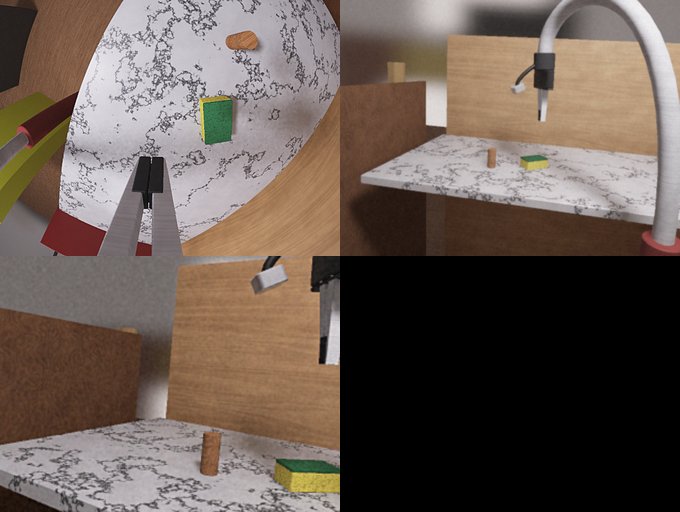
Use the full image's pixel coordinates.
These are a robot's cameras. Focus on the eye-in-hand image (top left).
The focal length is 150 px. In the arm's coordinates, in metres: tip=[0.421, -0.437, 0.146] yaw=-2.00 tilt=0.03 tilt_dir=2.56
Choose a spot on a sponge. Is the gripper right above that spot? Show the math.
Sponge: at (216, 119)
Where the gripper would land: (160, 97)
Gap right in the picture ≈ 0.115 m
Gap up in the picture ≈ -0.030 m
Picture right, in the arm's axes = (cos(yaw), sin(yaw)) = (cos(-2.00), sin(-2.00)) = (-0.416, -0.909)
Picture up, in the arm's axes = (-sin(yaw), cos(yaw)) = (0.909, -0.416)
Move = gap right × picture right + gap up × picture up = 0.115 × (-0.416, -0.909) + (-0.030) × (0.909, -0.416) = (-0.075, -0.092) m
New position = tip + move = (0.421, -0.437) + (-0.075, -0.092) = (0.346, -0.529) m
Length of the move = √((-0.075)² + (-0.092)²) = 0.119 m
Lined up (within 0.02 m)? 0.119 ≥ 0.02, so no
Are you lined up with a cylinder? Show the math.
Cylinder: at (241, 40)
Where the gripper would land: (160, 97)
Gap right in the picture ≈ 0.134 m
Gap up in the picture ≈ 0.126 m
Picture right, in the arm's axes = (cos(yaw), sin(yaw)) = (cos(-2.00), sin(-2.00)) = (-0.416, -0.909)
Picture up, in the arm's axes = (-sin(yaw), cos(yaw)) = (0.909, -0.416)
Move = gap right × picture right + gap up × picture up = 0.134 × (-0.416, -0.909) + 0.126 × (0.909, -0.416) = (0.059, -0.174) m
New position = tip + move = (0.421, -0.437) + (0.059, -0.174) = (0.480, -0.611) m
Length of the move = √(0.059² + (-0.174)²) = 0.184 m
Lined up (within 0.02 m)? 0.184 ≥ 0.02, so no
